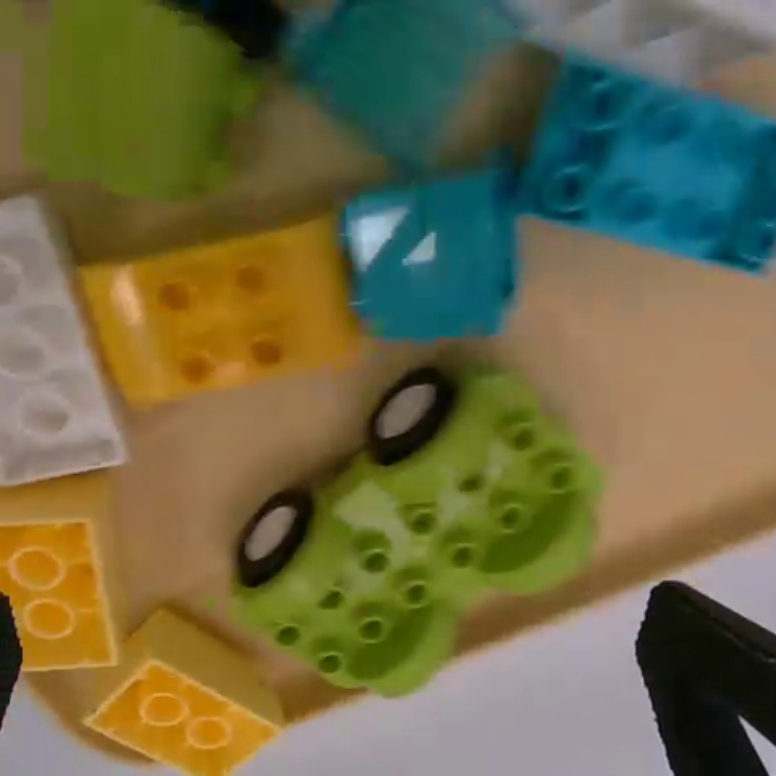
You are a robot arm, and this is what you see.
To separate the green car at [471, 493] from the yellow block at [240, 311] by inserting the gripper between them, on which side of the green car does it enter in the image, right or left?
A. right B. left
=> B
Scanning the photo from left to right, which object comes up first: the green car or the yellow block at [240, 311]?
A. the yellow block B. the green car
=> A
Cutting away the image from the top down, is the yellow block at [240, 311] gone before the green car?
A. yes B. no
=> A
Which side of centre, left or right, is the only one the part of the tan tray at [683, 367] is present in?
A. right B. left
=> A
